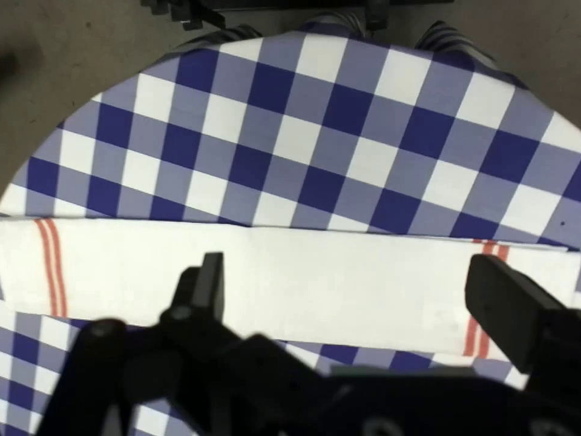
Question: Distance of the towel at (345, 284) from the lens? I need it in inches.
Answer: 20 inches

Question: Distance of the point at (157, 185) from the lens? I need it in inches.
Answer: 20 inches

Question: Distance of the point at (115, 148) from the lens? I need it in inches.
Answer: 20 inches

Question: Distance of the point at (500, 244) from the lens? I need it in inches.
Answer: 19 inches

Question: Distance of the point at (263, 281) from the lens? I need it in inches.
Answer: 21 inches

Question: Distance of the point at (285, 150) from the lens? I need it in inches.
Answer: 19 inches

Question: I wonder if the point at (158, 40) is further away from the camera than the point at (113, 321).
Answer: Yes

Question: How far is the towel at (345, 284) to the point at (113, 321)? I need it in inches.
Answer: 17 inches

